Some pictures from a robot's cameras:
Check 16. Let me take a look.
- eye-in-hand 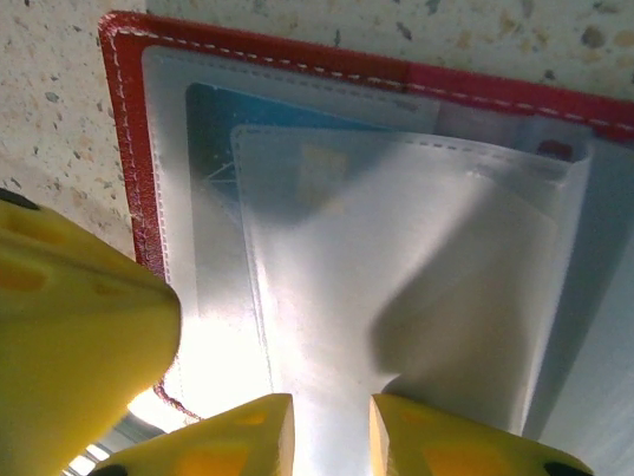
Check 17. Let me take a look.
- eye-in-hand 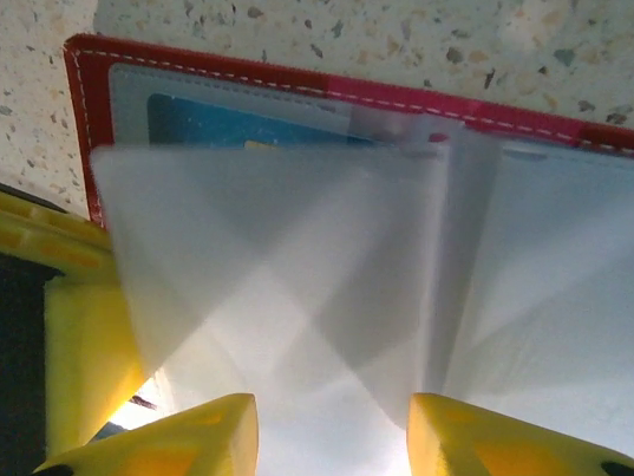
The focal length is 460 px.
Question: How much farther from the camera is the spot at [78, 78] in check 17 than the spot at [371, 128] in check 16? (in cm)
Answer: 3.2cm

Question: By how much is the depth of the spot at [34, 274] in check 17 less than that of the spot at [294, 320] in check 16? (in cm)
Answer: 2.5cm

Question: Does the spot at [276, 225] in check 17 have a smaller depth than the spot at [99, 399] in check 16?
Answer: no

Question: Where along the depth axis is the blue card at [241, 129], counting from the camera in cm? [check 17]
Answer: 9.0cm

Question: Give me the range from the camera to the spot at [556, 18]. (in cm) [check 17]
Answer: 6.9cm

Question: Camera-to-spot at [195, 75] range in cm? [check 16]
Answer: 8.1cm

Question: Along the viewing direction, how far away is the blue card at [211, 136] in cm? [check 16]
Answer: 8.5cm

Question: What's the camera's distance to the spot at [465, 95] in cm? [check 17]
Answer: 7.8cm

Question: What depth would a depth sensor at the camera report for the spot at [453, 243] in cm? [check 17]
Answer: 8.3cm

